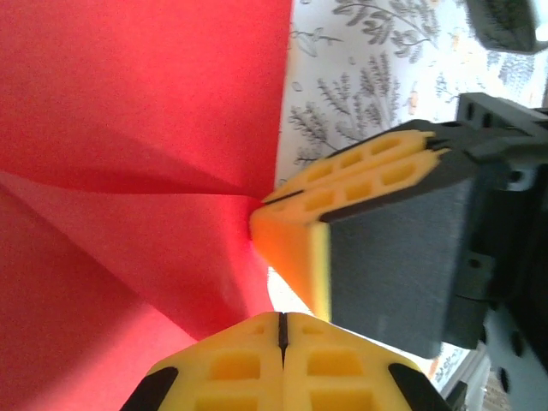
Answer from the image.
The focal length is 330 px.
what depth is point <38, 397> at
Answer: Around 8.2 cm.
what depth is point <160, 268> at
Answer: Around 9.7 cm.
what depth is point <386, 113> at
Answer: Around 17.6 cm.
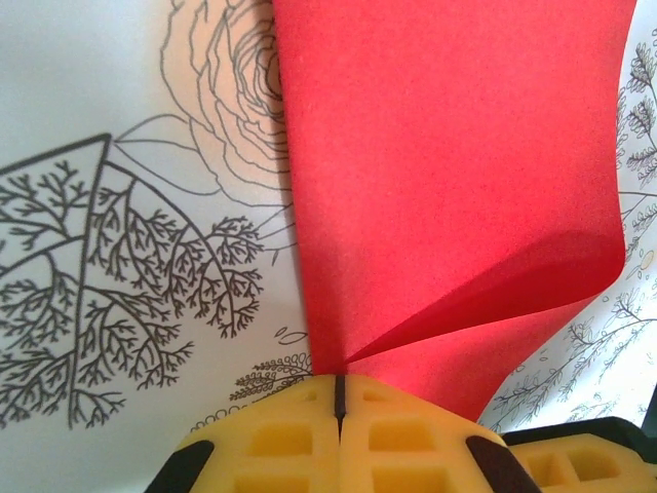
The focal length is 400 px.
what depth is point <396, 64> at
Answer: Around 7.5 cm.
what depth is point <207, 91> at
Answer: Around 5.8 cm.
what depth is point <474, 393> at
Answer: Around 13.1 cm.
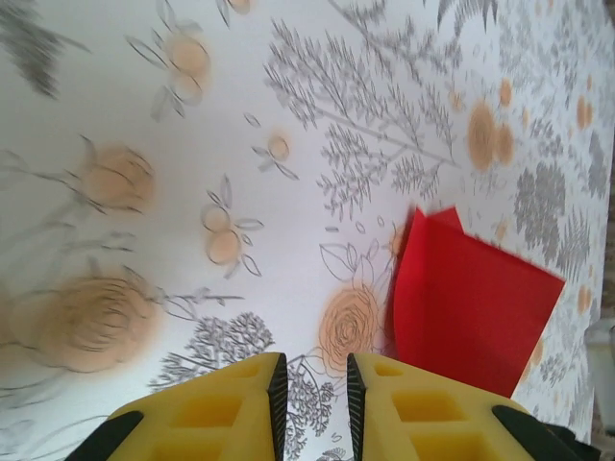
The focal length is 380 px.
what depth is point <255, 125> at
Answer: Around 13.3 cm.
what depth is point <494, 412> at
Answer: Around 6.1 cm.
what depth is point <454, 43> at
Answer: Around 22.7 cm.
